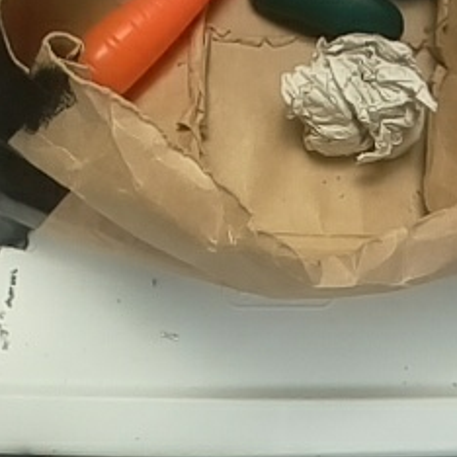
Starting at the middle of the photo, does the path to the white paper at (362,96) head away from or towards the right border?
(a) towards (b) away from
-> a
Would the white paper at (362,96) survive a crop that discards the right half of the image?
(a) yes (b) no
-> b
